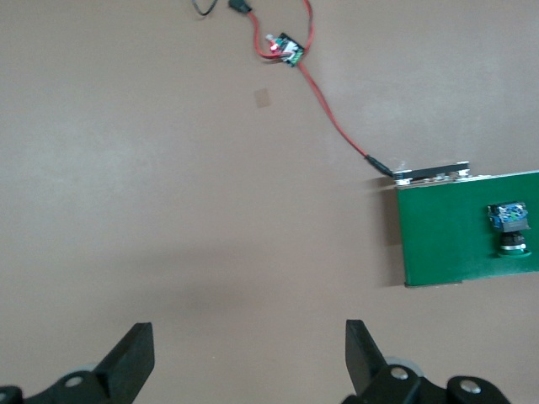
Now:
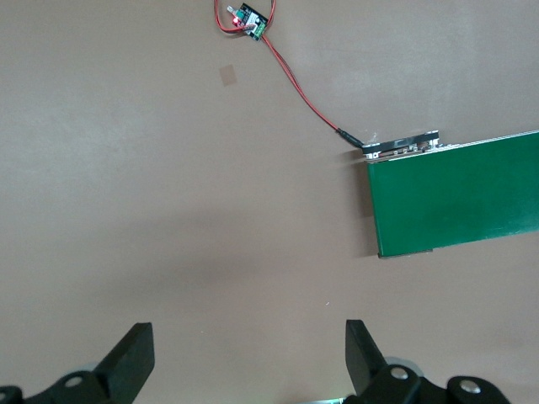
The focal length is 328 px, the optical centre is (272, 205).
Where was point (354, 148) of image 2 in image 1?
[382, 175]
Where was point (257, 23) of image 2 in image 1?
[294, 51]
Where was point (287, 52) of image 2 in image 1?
[321, 80]
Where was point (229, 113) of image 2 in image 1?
[260, 134]
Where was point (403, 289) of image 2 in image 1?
[427, 323]
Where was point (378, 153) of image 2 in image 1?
[409, 180]
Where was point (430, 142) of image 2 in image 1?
[460, 172]
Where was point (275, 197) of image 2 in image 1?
[300, 219]
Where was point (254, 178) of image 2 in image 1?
[281, 199]
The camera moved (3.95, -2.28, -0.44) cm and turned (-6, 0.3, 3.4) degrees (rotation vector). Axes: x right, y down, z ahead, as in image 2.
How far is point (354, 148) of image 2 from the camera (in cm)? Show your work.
In image 1: (382, 175)
Lens distortion: small
With the camera's turn undone = (382, 175) rotated by (6, -0.3, -3.4) degrees = (379, 133)
Parallax in x = 379 − 354 = 25 px
Pixels from centre = 379 − 272 = 107 px
Depth = (focal length × move right − pixels from centre × move ahead) / parallax = (328 × 3.95 − 107 × (-0.44)) / 25 = (1295.6 − (-47.08)) / 25 = 1342.68 / 25 = 53.7 cm
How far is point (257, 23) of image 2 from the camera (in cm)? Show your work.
In image 1: (294, 51)
Lens distortion: small
With the camera's turn undone = (294, 51) rotated by (6, -0.3, -3.4) degrees = (283, 6)
Parallax in x = 283 − 257 = 26 px
Pixels from centre = 283 − 272 = 11 px
Depth = (focal length × move right − pixels from centre × move ahead) / parallax = (328 × 3.95 − 11 × (-0.44)) / 26 = (1295.6 − (-4.84)) / 26 = 1300.44 / 26 = 50.0 cm
